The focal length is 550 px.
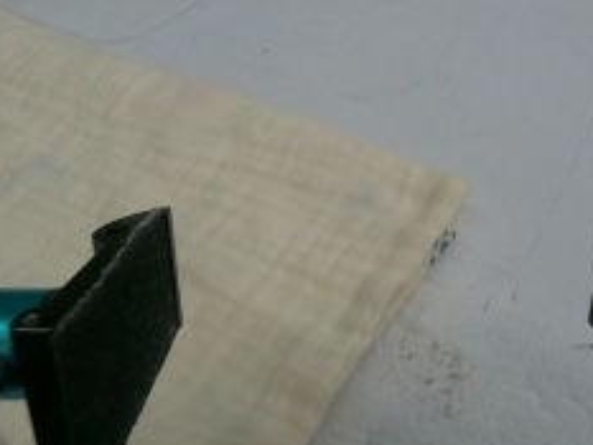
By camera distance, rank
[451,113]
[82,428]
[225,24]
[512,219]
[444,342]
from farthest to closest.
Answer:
1. [225,24]
2. [451,113]
3. [512,219]
4. [444,342]
5. [82,428]

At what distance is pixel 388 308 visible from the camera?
6.45 inches

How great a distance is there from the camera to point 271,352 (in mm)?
161

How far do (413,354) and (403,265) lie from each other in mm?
27

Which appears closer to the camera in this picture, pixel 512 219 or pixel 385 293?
pixel 385 293

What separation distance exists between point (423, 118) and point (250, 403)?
5.26 inches

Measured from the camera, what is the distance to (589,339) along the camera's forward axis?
0.514 feet

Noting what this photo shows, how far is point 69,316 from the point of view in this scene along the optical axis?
2.74 inches

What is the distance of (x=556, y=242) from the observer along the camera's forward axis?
0.18 m

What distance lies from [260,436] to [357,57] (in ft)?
0.57

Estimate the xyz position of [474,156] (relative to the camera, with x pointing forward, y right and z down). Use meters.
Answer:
(0.207, 0.068, -0.025)

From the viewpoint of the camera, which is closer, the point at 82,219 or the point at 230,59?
the point at 82,219

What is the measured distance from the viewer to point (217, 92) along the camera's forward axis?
0.24m

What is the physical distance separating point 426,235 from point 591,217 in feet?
0.20

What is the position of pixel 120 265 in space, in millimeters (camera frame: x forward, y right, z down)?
(84, -26, 6)

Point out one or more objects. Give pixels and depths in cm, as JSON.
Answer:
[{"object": "cloth", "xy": [67, 191], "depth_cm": 21.0}]

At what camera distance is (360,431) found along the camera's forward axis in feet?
0.48

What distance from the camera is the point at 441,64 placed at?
24.7 cm
